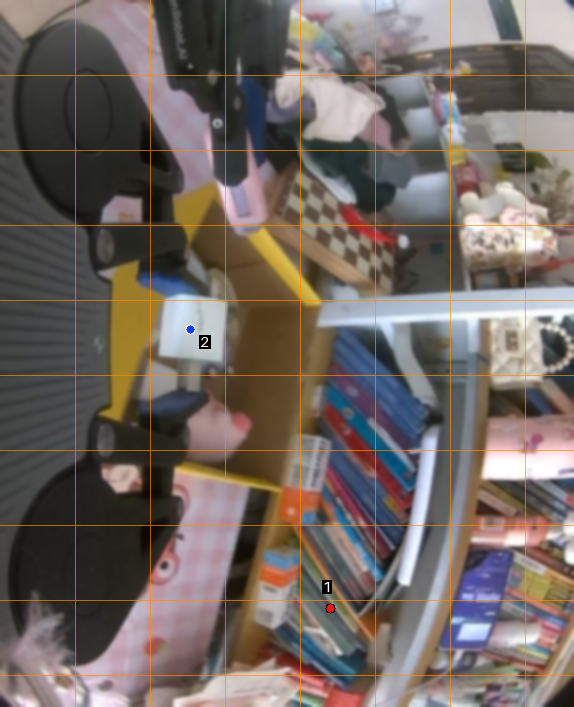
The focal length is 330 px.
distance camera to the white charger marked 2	13 centimeters.
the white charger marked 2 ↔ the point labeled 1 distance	52 centimeters.
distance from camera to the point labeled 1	40 centimeters.
